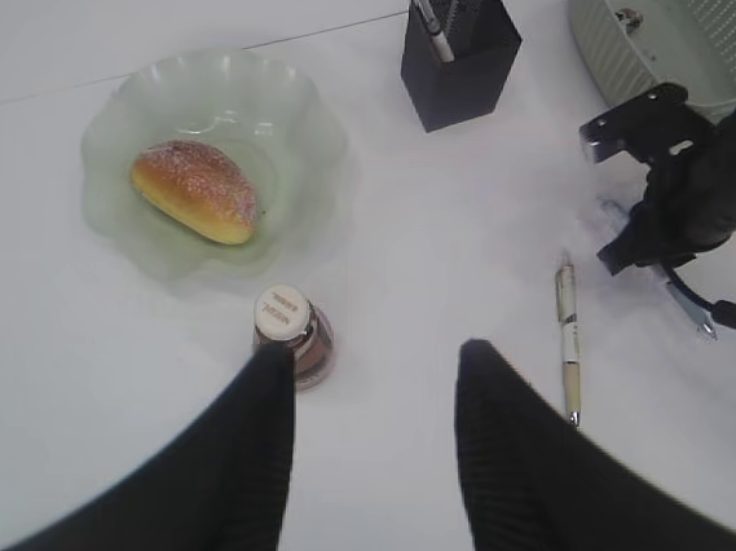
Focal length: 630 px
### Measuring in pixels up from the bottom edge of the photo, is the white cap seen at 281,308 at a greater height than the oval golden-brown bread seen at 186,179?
No.

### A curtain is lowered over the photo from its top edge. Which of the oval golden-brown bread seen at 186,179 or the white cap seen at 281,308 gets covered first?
The oval golden-brown bread.

